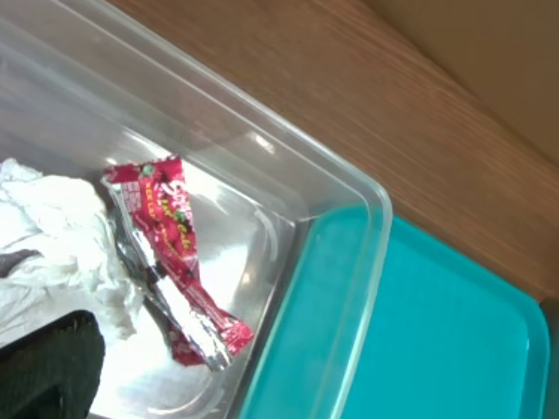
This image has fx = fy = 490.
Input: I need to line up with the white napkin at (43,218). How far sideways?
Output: left by 16.2 cm
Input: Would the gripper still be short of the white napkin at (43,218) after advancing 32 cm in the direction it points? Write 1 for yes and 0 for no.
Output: 0
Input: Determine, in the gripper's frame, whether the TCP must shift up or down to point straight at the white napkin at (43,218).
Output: down
